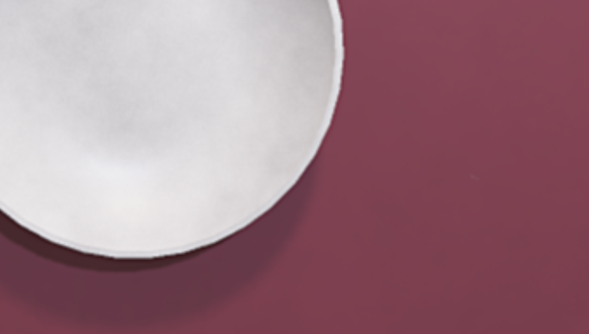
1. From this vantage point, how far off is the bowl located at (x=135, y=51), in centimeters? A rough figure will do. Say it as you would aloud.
forty-one centimetres
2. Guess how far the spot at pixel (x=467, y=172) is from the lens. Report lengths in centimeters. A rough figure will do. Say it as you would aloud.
forty-seven centimetres
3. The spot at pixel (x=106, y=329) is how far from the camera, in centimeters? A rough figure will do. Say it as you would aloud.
forty-six centimetres
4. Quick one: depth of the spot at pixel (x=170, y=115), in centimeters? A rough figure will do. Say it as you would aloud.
forty-two centimetres
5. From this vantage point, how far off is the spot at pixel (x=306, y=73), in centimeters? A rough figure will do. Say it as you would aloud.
forty-one centimetres
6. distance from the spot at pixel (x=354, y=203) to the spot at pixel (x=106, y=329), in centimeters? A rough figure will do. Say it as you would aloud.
fourteen centimetres
